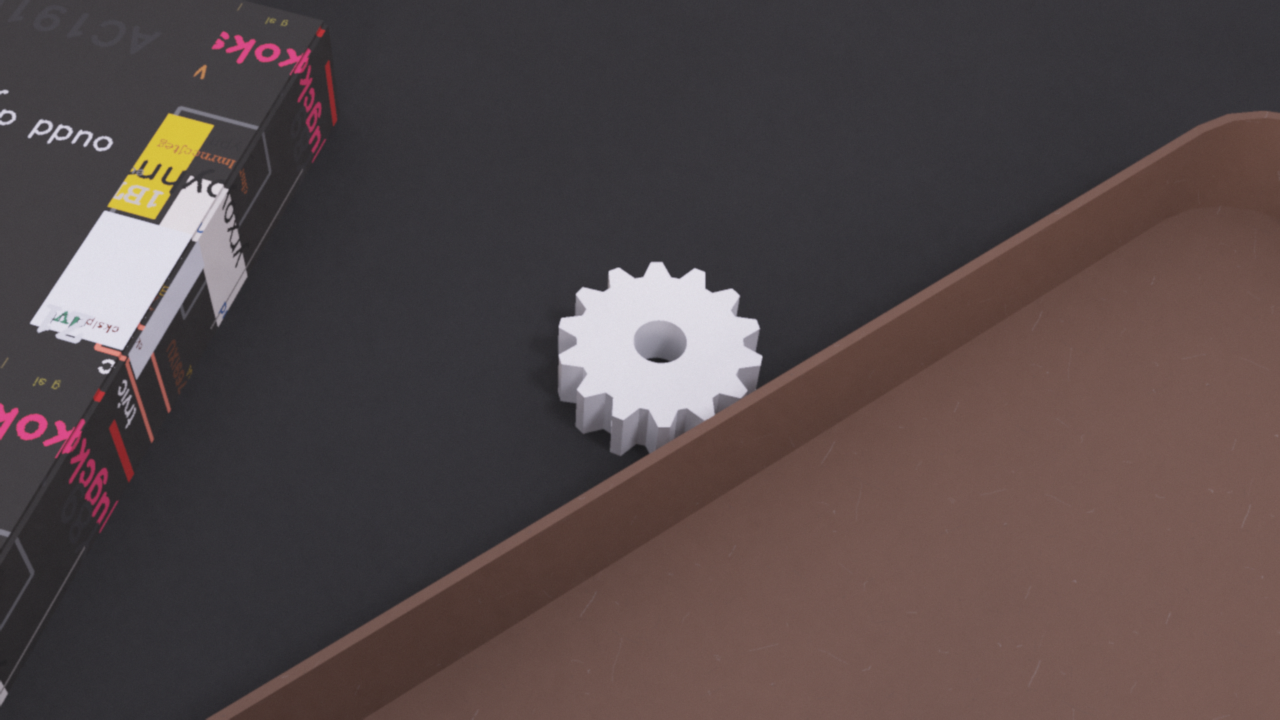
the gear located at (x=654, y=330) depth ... 34 cm
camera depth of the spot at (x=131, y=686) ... 30 cm
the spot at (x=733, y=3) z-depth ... 41 cm
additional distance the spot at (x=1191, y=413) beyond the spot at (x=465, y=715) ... 5 cm
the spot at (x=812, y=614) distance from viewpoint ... 31 cm
